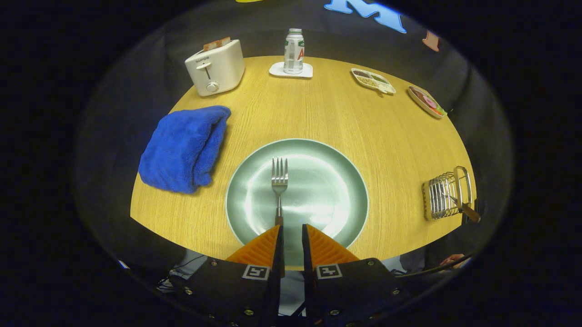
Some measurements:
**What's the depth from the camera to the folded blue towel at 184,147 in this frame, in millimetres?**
Maybe 163 millimetres.

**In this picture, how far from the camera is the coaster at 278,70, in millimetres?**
370 millimetres or so.

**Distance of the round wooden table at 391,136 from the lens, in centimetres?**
Estimated at 28.2 centimetres.

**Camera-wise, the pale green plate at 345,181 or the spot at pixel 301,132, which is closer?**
That would be the pale green plate at 345,181.

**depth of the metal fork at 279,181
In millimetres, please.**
212 millimetres or so.

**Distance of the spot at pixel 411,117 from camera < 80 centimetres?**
Yep

